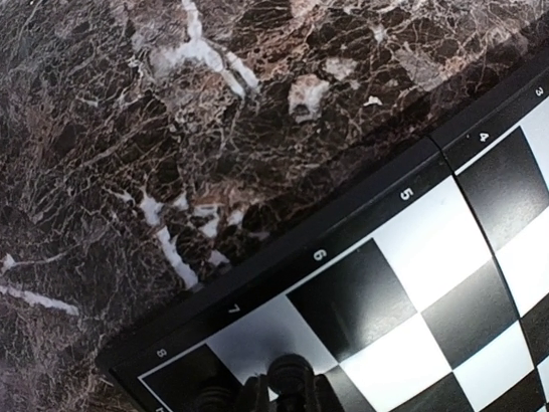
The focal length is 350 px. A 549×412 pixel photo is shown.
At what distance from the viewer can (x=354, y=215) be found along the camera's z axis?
99mm

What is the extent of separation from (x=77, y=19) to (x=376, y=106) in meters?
0.119

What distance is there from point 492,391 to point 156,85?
175 millimetres

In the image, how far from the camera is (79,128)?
0.113m

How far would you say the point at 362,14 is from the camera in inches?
4.16

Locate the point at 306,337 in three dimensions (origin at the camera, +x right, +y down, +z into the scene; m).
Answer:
(0.010, 0.042, 0.105)

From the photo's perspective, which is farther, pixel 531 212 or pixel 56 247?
pixel 56 247

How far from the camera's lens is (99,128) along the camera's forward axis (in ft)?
0.371

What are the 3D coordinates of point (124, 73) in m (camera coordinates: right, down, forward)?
(-0.054, -0.047, 0.110)

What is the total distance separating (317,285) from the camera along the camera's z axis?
10.2 cm

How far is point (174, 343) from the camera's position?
106 mm

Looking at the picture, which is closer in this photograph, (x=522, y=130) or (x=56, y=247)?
(x=522, y=130)

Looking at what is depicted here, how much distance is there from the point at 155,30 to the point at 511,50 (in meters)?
0.136

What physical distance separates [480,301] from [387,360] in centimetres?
3.8

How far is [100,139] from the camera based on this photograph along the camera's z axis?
0.114 meters

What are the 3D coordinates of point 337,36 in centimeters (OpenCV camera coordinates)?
(2.1, -5.8, 10.7)

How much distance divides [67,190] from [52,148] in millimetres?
18

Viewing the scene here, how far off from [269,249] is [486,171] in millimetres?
73

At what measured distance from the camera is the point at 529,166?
95 mm

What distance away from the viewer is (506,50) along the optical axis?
0.105 m

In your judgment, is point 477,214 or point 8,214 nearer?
point 477,214
